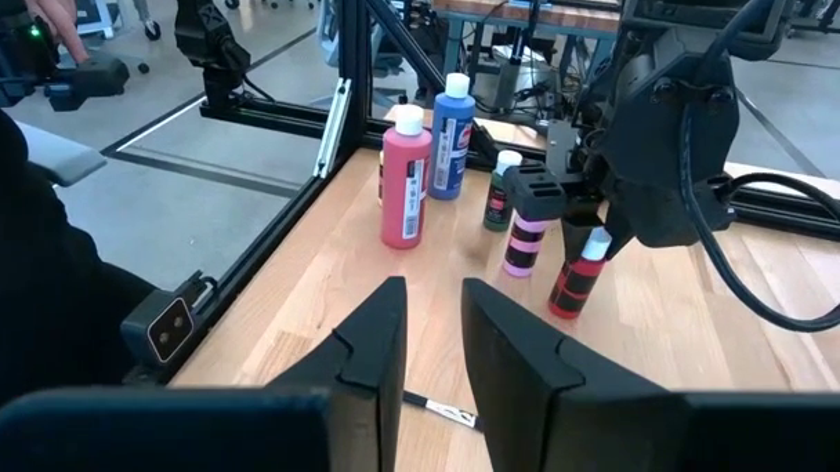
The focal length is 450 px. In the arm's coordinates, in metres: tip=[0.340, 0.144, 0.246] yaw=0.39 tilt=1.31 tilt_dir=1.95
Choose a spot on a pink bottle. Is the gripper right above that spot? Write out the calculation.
Pink bottle: at (408, 138)
Going straight down, the gripper lands: below the picture
Gap right in the picture ≈ 0.005 m
Gap up in the picture ≈ 0.338 m
Picture right, in the arm's axes = (cos(yaw), sin(yaw)) = (cos(0.39), sin(0.39)) = (0.925, 0.380)
Picture up, in the arm's axes = (-sin(yaw), cos(yaw)) = (-0.380, 0.925)
Move = gap right · picture right + gap up · picture up = 0.005 · (0.925, 0.380) + 0.338 · (-0.380, 0.925) = (-0.124, 0.315) m
New position = tip + move = (0.340, 0.144) + (-0.124, 0.315) = (0.216, 0.459) m
Distance to move = √((-0.124)² + 0.315²) = 0.339 m
Lined up (within 0.02 m)? 0.339 ≥ 0.02, so no
